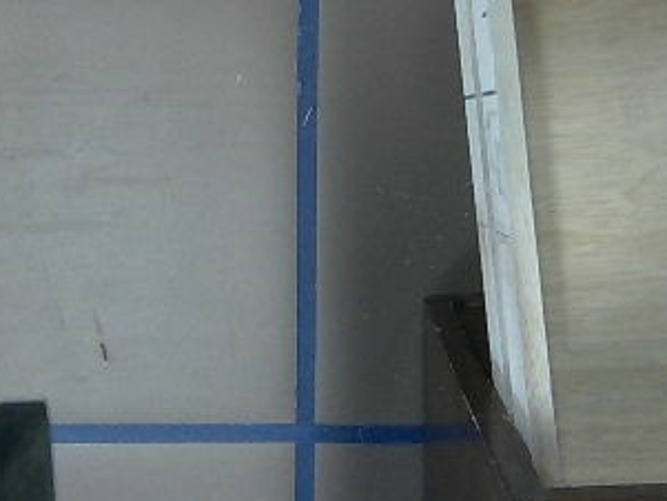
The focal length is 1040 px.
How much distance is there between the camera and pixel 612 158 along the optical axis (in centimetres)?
39.3

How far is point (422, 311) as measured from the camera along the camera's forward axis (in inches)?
20.69

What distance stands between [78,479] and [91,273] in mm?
110

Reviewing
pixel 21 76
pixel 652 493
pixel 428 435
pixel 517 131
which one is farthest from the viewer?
pixel 428 435

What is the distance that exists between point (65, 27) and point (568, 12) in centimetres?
23.7

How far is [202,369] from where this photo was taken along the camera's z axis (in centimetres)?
52.9

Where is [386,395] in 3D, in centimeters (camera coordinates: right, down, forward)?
(2.7, 7.3, 53.6)

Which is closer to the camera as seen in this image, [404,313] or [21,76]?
[21,76]

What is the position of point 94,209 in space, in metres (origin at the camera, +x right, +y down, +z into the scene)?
(-0.118, -0.020, 0.507)

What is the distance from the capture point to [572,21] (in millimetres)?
388

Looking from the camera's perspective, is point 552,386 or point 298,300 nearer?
point 552,386

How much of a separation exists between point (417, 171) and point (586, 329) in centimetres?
13.9

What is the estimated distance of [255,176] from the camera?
0.505m

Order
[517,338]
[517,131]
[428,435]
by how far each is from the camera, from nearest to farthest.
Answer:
[517,131] < [517,338] < [428,435]

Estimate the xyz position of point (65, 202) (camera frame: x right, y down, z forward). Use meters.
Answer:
(-0.132, -0.023, 0.505)

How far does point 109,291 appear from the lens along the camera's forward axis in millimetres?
517

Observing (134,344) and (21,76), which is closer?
(21,76)

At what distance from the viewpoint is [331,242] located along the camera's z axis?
0.515 meters

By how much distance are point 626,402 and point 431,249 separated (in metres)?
0.144

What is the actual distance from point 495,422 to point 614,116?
0.122m

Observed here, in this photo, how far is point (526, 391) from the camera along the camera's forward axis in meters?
0.365

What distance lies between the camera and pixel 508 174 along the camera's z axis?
0.351 metres

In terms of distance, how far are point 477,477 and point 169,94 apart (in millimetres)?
230
